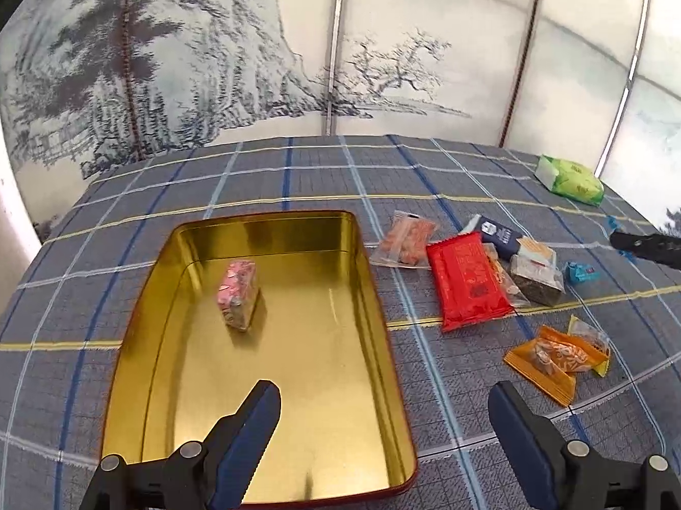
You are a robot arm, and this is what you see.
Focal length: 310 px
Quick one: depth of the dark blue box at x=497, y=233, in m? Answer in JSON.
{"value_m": 0.356}
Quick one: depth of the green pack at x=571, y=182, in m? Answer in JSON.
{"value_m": 0.509}
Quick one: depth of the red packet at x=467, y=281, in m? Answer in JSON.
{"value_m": 0.275}
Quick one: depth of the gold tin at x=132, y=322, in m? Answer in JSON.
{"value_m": 0.171}
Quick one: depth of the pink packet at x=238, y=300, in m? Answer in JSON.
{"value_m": 0.216}
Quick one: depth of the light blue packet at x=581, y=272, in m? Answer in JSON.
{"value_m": 0.304}
